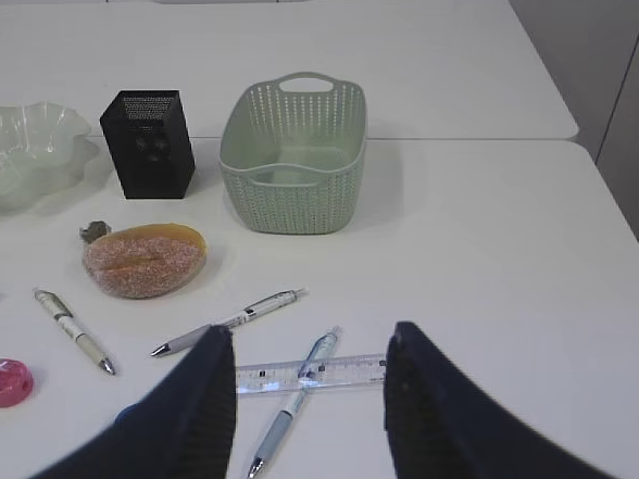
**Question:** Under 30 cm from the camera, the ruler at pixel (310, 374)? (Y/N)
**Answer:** N

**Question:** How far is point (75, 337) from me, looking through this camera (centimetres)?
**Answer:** Maybe 48 cm.

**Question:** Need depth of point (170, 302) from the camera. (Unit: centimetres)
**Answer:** It's 52 cm away.

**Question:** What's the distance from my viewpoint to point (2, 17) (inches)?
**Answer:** 46 in from the camera.

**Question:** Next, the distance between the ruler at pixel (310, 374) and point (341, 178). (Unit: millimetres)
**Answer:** 191 mm

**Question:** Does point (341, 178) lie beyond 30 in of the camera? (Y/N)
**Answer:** N

